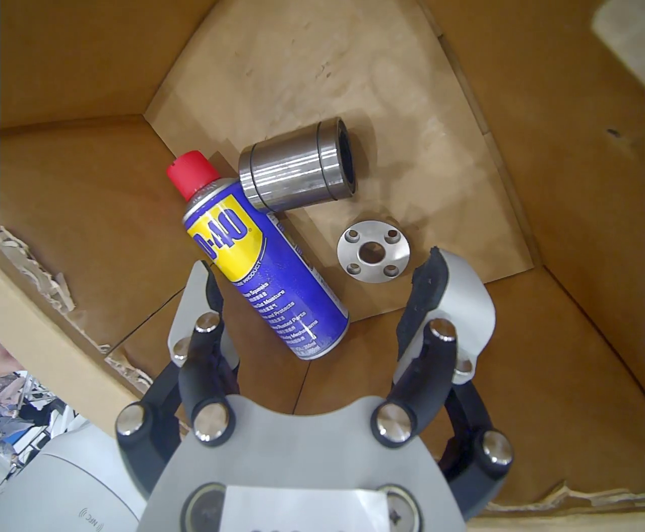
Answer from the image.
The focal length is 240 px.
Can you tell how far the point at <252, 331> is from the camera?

~21.1 cm

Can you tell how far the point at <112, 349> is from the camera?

~13.6 cm

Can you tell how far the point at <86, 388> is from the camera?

~14.0 cm

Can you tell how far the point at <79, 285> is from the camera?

~13.5 cm

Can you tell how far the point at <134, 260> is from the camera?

~16.4 cm

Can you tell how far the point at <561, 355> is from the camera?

~12.0 cm

